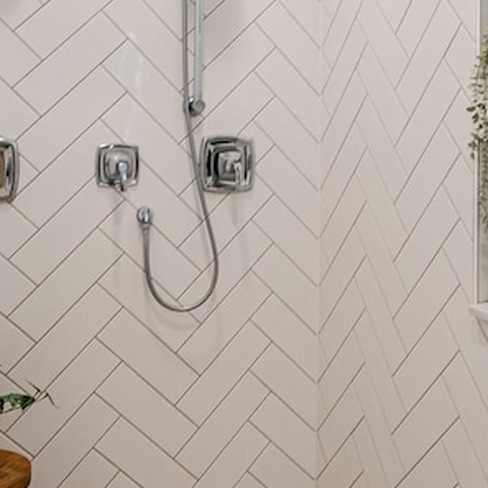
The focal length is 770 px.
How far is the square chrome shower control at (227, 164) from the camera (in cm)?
239.8
